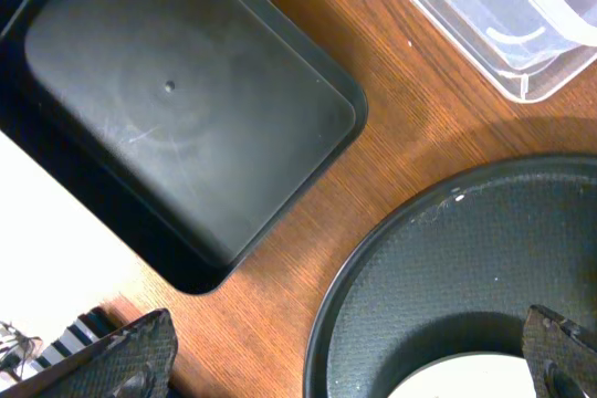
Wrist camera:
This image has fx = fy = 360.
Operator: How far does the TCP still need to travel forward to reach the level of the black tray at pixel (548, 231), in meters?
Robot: 0.158
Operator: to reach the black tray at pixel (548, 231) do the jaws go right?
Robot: yes
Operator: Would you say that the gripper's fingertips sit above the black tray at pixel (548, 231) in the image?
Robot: no
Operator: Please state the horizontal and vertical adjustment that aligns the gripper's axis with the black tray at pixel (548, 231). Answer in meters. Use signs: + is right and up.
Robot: [0.146, -0.066]
